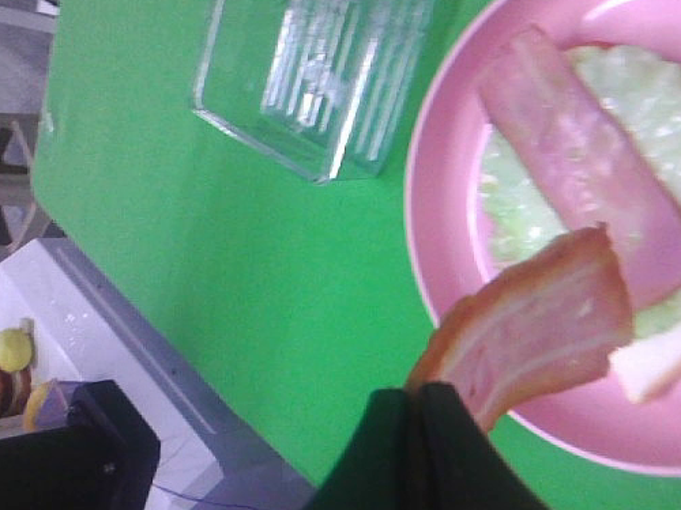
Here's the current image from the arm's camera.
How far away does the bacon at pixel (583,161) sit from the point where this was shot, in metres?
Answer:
about 0.280 metres
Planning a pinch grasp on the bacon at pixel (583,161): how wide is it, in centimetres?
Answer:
about 4.1 centimetres
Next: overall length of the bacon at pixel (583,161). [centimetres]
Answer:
about 12.7 centimetres
